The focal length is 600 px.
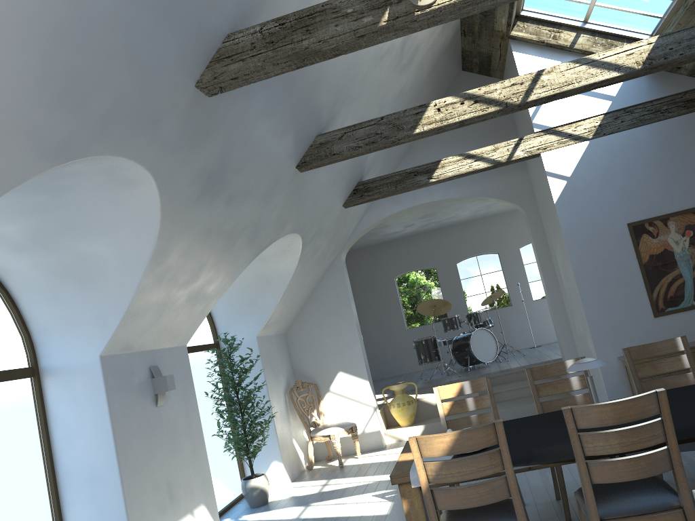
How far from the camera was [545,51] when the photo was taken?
22.5 ft

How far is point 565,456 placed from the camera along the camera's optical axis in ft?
10.5

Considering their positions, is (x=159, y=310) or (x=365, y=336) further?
(x=365, y=336)

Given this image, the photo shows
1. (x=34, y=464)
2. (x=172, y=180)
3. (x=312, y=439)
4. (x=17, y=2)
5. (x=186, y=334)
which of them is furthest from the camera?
(x=312, y=439)

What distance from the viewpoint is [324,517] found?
5516mm

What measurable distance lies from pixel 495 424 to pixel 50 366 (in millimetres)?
3196

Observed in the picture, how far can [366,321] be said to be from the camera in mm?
13526

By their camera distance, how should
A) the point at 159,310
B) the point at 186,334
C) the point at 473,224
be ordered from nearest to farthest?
the point at 159,310 → the point at 186,334 → the point at 473,224

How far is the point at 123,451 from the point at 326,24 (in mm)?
3176

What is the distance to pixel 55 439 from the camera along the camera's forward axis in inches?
168

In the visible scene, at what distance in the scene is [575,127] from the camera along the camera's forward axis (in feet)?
22.2

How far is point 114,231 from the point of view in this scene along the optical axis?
3.93 meters

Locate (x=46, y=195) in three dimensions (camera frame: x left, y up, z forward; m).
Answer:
(1.74, 0.38, 3.48)

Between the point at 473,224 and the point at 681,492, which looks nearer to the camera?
the point at 681,492

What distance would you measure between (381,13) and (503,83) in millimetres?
2132

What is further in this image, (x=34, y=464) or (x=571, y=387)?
(x=571, y=387)

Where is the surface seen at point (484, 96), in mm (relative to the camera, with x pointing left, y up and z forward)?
(-1137, 1363, 5004)

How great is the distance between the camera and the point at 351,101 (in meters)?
5.51

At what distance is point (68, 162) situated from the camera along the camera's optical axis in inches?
113

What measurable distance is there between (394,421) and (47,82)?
7320mm

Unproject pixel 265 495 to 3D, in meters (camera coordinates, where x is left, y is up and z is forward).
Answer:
(0.89, -2.53, 6.48)

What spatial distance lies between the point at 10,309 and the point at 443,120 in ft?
11.9

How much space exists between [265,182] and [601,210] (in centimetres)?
385
